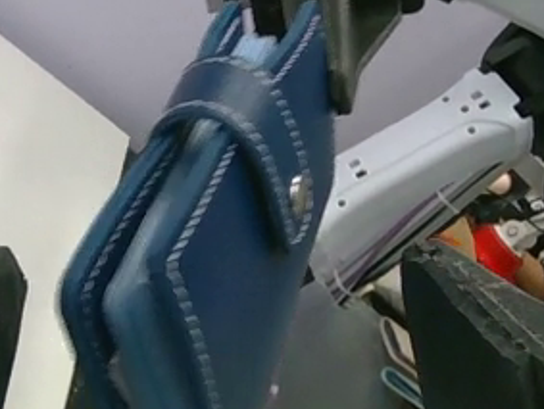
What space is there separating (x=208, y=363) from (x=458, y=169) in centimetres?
46.3

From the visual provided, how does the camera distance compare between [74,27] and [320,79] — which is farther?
[74,27]

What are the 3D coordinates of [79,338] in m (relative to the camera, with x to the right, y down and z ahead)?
(-0.031, 0.021, 0.121)

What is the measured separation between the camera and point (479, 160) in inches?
22.08

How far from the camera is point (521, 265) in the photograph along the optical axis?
158.5 cm

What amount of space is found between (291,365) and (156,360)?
646mm

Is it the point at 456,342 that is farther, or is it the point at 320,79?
the point at 320,79

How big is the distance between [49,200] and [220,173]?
0.529 meters

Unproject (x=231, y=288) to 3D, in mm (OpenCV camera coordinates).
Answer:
(-7, 15, 139)

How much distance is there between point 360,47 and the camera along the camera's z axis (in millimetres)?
229

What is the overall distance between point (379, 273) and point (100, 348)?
84.9 cm

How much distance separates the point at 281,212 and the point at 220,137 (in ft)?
0.074

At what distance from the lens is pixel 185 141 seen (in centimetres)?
14.2

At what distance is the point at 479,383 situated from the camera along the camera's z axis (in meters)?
0.104

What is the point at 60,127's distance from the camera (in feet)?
2.384

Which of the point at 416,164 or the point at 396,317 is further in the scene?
the point at 396,317

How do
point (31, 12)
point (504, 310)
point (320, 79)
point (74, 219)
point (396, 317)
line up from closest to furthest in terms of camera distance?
point (504, 310), point (320, 79), point (74, 219), point (31, 12), point (396, 317)

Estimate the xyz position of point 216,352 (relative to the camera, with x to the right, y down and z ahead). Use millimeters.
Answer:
(-10, 26, 132)

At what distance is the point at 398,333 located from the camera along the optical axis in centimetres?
97.1

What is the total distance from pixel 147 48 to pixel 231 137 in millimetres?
689

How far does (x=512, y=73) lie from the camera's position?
0.559m

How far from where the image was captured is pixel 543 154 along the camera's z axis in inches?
22.30

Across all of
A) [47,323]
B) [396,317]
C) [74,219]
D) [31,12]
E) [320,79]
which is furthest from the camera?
[396,317]
